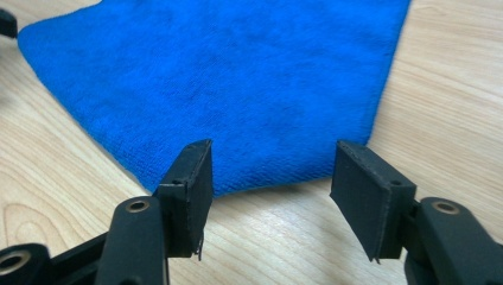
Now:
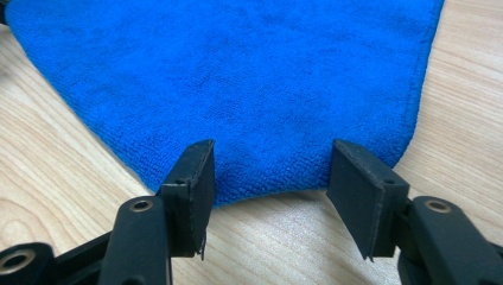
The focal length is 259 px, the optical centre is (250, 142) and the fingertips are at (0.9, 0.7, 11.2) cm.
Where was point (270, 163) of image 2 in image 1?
[248, 163]
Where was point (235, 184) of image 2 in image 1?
[218, 182]
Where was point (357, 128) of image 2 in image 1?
[323, 132]
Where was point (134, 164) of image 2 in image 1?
[133, 167]
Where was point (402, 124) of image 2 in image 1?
[361, 126]
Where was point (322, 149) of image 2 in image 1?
[292, 150]
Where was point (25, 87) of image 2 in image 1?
[35, 104]
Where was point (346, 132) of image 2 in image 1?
[314, 136]
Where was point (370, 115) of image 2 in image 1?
[335, 121]
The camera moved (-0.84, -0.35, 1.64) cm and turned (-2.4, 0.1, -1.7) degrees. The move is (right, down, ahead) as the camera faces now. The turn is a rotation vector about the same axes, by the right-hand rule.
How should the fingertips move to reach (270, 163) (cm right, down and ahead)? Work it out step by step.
Match in image 1: (248, 163)
Lens distortion: small
Corrected for the turn = (248, 163) rotated by (2.4, -0.1, 1.7) degrees = (247, 152)
Parallax in x = 247 − 270 = -23 px
Pixels from centre = 247 − 250 = -3 px
Depth = (focal length × move right − pixels from centre × move ahead) ÷ parallax = (259 × (-0.84) − (-3) × 1.64) ÷ (-23) = (-217.56 − (-4.92)) ÷ (-23) = -212.64 ÷ (-23) = 9.2 cm
Right of the camera = (x − centre x) × depth ÷ focal length = (270 − 250) × 9.2 ÷ 259 = 0.7 cm
Down from the camera = (y − centre y) × depth ÷ focal length = (163 − 142) × 9.2 ÷ 259 = 0.7 cm
Offset = (right, down, depth) − fingertips = (0.7, 0.7, 9.2) − (0.9, 0.7, 11.2) = (-0.2, 0.0, -2.0) cm
Would the fingertips close on that exact spot? yes
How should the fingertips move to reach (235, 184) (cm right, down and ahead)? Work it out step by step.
Match in image 1: (218, 182)
Lens distortion: small
Corrected for the turn = (218, 182) rotated by (2.4, -0.1, 1.7) degrees = (217, 170)
Parallax in x = 217 − 235 = -18 px
Pixels from centre = 217 − 250 = -33 px
Depth = (focal length × move right − pixels from centre × move ahead) ÷ parallax = (259 × (-0.84) − (-33) × 1.64) ÷ (-18) = (-217.56 − (-54.12)) ÷ (-18) = -163.44 ÷ (-18) = 9.1 cm
Right of the camera = (x − centre x) × depth ÷ focal length = (235 − 250) × 9.1 ÷ 259 = -0.5 cm
Down from the camera = (y − centre y) × depth ÷ focal length = (184 − 142) × 9.1 ÷ 259 = 1.5 cm
Offset = (right, down, depth) − fingertips = (-0.5, 1.5, 9.1) − (0.9, 0.7, 11.2) = (-1.4, 0.8, -2.1) cm
Would the fingertips close on that exact spot? yes
